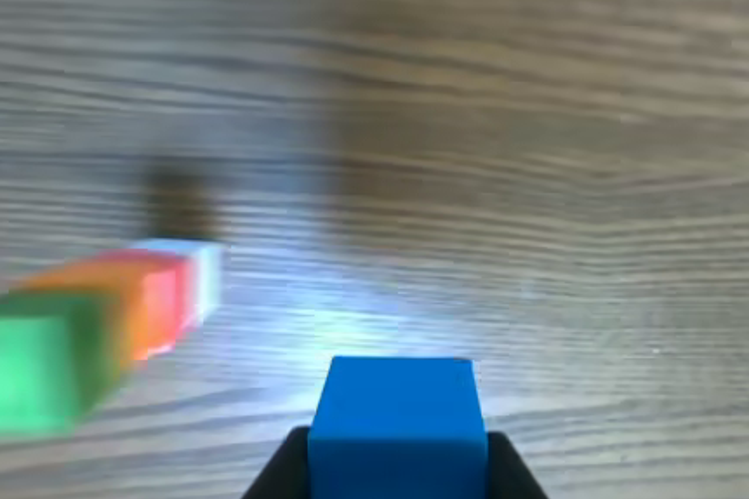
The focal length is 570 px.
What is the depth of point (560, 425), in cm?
22.1
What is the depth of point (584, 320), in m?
0.21
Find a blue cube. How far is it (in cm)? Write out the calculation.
Pixel: (395, 433)
Edge pixels: (309, 465), (485, 468)
Apparent size = √((485 - 309)² + (468 - 465)²) = 176 px
True size ≈ 2.5 cm
Depth = focal length × true size / apparent size = 570 × 2.5 / 176 = 8.1 cm
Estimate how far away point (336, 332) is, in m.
0.21
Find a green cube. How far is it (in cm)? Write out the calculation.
Pixel: (18, 350)
Edge pixels: (12, 292), (28, 434)
Apparent size = √((28 - 12)² + (434 - 292)²) = 143 px
True size ≈ 3.2 cm
Depth = focal length × true size / apparent size = 570 × 3.2 / 143 = 12.8 cm
